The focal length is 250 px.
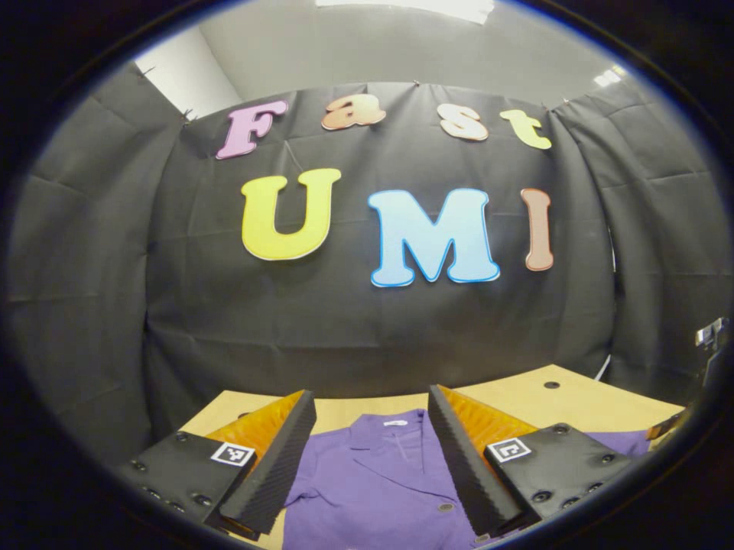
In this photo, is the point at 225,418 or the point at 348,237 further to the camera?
the point at 348,237

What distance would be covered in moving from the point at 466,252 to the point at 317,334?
529mm

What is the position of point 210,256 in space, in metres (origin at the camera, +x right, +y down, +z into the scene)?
(-0.548, -0.078, 0.730)

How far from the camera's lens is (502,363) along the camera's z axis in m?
0.696

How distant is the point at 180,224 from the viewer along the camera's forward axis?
748 millimetres

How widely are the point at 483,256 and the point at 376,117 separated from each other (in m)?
0.742

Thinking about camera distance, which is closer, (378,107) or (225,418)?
(225,418)

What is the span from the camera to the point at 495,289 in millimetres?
694

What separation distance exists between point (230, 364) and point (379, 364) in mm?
511

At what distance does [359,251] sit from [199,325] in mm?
637

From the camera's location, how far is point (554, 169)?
2.364 feet

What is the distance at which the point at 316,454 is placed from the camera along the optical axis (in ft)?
1.190

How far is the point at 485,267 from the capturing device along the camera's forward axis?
69.0cm

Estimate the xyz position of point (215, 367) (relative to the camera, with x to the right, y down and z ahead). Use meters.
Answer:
(-0.545, 0.374, 0.698)

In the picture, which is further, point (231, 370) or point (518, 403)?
point (231, 370)

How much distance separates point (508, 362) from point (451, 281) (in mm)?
400

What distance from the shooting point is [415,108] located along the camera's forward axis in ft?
2.526

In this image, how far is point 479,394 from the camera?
0.592 meters

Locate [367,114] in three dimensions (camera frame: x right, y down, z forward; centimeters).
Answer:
(-0.1, -74.6, 80.1)

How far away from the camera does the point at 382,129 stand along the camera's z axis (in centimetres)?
76.8

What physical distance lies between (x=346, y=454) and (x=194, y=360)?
0.691m
